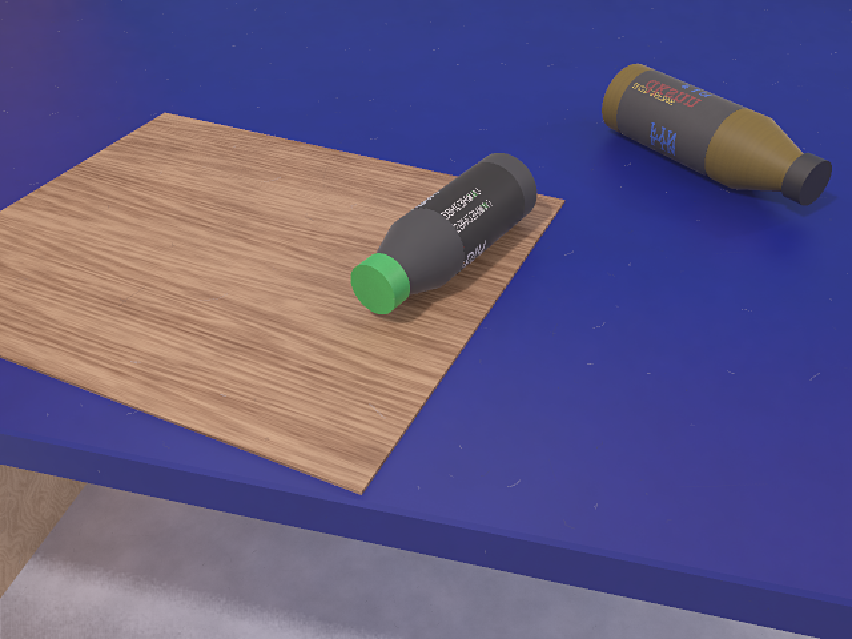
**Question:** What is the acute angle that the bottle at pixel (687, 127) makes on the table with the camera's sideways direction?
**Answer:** 55 deg

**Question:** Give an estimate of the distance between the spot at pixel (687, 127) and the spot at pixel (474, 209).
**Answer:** 18 cm

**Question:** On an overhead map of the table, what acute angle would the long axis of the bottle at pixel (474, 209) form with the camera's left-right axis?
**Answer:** 54 deg

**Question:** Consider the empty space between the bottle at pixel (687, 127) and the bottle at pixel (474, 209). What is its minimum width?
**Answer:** 12 cm

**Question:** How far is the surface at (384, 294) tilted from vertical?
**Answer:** 0 deg

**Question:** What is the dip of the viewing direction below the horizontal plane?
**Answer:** 38 deg

